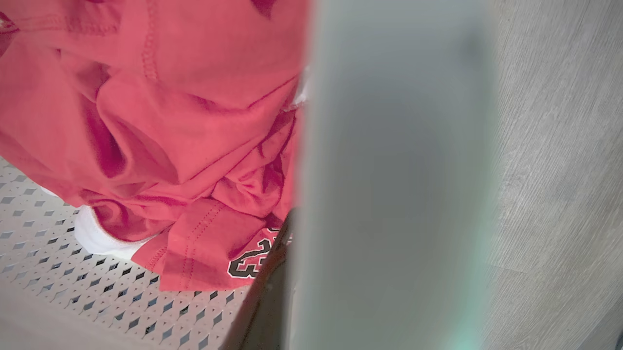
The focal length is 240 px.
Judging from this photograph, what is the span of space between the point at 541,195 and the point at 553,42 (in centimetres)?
22.5

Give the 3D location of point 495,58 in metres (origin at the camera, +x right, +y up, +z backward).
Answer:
(0.257, 0.161, -0.319)

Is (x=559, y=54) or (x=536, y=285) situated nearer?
(x=559, y=54)

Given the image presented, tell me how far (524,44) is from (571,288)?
414 millimetres

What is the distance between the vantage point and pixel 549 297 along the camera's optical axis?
39.6 cm

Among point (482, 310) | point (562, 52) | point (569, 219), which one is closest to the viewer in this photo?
point (562, 52)

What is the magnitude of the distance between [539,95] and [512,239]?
0.23 m

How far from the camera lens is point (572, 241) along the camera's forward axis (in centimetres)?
37.0

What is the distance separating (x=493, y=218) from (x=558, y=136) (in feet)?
0.49

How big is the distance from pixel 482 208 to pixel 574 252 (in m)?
0.18

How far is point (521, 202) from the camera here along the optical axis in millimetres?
368

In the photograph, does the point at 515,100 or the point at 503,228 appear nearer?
the point at 515,100

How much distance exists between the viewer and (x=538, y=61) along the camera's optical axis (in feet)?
1.04

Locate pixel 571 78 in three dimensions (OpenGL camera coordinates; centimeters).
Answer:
(37.3, 13.7, -31.8)

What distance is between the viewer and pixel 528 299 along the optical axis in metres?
0.40

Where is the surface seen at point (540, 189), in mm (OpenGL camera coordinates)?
(361, -22, -360)

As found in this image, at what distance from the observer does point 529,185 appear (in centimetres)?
36.0

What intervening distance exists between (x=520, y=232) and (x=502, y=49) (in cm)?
28.4

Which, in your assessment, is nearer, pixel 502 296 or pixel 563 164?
pixel 563 164

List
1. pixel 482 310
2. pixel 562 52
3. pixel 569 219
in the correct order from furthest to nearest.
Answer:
pixel 482 310 → pixel 569 219 → pixel 562 52

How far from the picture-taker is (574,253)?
37.2cm

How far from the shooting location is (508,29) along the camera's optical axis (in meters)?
0.31

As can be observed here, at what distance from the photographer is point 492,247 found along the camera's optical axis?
38.8cm
